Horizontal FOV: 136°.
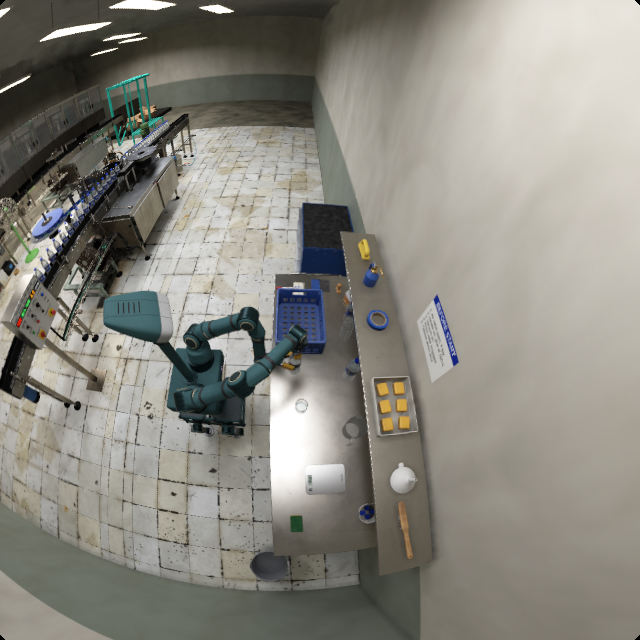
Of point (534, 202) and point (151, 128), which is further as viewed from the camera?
point (151, 128)

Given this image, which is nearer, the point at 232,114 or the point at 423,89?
the point at 423,89

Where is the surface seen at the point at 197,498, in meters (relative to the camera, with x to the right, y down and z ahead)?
(-1.053, 1.534, 1.805)

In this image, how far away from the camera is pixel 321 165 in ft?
15.613

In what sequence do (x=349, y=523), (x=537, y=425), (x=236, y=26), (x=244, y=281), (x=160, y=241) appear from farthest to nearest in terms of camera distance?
(x=236, y=26), (x=160, y=241), (x=244, y=281), (x=349, y=523), (x=537, y=425)

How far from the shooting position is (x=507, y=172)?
56.9cm

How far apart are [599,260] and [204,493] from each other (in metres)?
2.706

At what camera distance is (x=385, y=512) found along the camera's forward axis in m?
0.875

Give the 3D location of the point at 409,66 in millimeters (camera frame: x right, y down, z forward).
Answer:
(508, -1439, 993)

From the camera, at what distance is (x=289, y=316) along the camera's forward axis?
6.020 feet

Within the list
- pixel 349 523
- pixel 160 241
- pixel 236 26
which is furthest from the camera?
pixel 236 26

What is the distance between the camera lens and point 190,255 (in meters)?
3.224

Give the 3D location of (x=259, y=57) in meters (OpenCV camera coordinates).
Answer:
(-2.294, -9.953, 6.617)

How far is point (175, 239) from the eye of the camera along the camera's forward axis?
3.359m

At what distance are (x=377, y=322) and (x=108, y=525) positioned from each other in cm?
295.1

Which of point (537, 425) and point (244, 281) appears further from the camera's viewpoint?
point (244, 281)

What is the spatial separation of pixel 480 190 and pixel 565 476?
85.3 centimetres

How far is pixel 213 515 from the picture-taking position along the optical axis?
5.740ft

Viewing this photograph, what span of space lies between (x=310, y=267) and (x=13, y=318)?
8.201 ft

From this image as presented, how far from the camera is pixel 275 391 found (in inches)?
61.22

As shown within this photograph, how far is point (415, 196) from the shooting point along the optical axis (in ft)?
3.832

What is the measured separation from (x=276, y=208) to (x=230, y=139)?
354.8 centimetres

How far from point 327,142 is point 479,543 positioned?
5.181 meters
